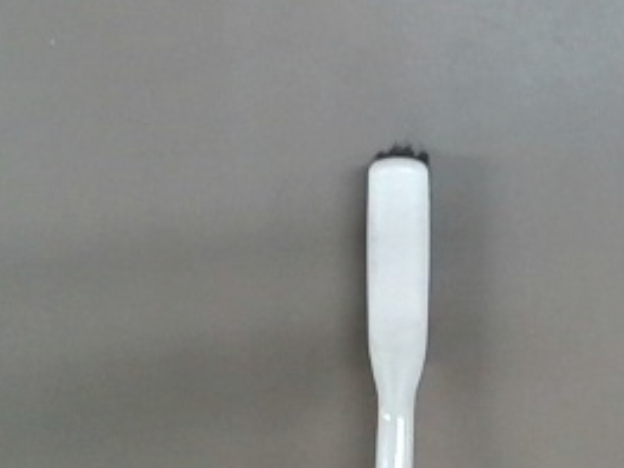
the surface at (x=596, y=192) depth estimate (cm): 60.0
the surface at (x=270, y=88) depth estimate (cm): 62.1
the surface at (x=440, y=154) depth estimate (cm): 61.1
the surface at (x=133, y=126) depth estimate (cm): 63.9
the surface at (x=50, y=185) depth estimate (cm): 65.4
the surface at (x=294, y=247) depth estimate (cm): 63.6
